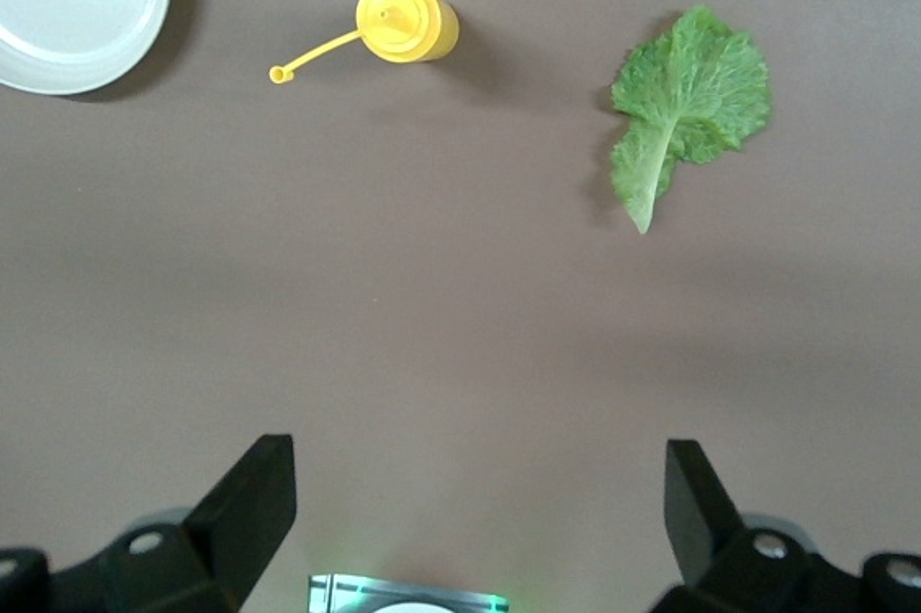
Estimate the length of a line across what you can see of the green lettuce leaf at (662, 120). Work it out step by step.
Physical size ≈ 14.7 cm
Edge pixels: (610, 167), (752, 41)
Size in pixels = √((752 − 610)² + (167 − 41)²) = 190 px
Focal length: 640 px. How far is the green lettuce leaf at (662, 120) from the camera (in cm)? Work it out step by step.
Depth = focal length × physical size ÷ size in pixels = 640 × 14.7 ÷ 190 = 49.5 cm
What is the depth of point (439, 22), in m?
0.365
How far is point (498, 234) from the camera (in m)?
0.534
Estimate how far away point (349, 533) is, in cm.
60.9
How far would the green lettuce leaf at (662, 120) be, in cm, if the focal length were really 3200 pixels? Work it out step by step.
Depth = focal length × physical size ÷ size in pixels = 3200 × 14.7 ÷ 190 = 247.6 cm
